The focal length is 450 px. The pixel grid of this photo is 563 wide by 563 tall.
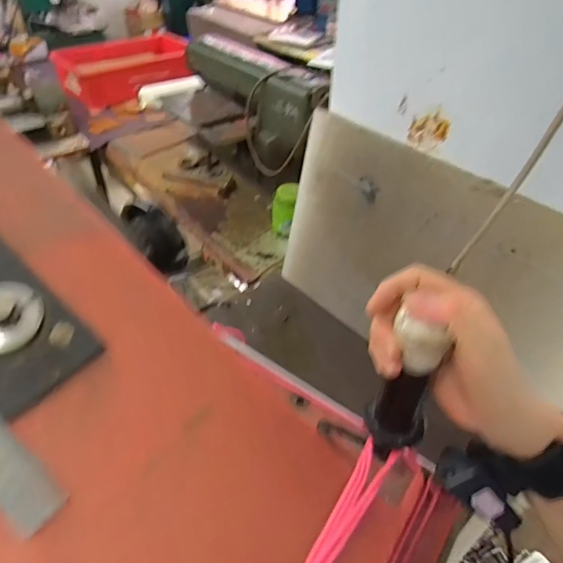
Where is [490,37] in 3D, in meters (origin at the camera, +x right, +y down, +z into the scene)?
(0.251, -0.292, 0.536)

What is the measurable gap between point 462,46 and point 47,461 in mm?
638

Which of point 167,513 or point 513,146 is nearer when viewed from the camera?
point 167,513

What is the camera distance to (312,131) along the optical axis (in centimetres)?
82.2

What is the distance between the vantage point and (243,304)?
681 millimetres

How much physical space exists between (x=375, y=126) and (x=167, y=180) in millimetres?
790

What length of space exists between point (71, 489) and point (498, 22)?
62.5 centimetres

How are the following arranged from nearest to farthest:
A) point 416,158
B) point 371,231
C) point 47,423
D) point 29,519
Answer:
point 29,519, point 47,423, point 416,158, point 371,231

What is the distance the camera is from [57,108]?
1.521 meters

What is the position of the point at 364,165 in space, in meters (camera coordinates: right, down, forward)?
(0.141, -0.198, 0.761)

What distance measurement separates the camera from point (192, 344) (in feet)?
1.056

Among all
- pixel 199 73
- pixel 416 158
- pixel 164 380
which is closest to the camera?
pixel 164 380

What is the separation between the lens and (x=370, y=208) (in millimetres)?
777

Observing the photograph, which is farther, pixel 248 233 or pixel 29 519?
pixel 248 233

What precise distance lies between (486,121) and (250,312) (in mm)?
412

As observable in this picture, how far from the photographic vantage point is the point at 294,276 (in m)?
0.955

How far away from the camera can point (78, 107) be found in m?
1.776

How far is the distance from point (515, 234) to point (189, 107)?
47.81 inches

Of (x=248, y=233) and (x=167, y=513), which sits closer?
(x=167, y=513)

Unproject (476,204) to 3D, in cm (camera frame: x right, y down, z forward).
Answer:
(27.1, -10.7, 62.2)

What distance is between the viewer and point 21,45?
2.192 m

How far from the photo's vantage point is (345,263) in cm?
84.9

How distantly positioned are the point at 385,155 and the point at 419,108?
8.5cm
